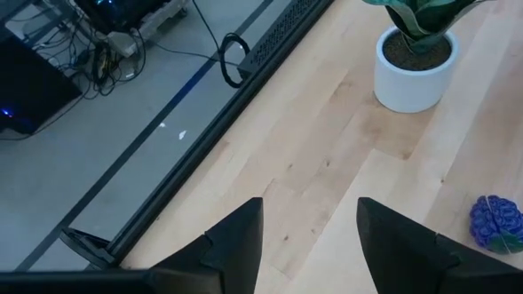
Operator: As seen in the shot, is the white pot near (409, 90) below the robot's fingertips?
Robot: No.
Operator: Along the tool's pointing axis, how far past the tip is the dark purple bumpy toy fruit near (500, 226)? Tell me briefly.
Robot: Around 13.3 centimetres to go.
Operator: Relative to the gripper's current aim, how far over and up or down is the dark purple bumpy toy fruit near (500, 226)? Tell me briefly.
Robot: I'd say 18.9 centimetres to the right and 9.1 centimetres down.
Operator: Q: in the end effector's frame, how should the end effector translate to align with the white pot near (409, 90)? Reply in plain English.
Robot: Needs 14.1 centimetres to the right and 1.9 centimetres up to point at the white pot near (409, 90).
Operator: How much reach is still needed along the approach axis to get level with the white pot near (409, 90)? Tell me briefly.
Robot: About 26.7 centimetres, forward only.
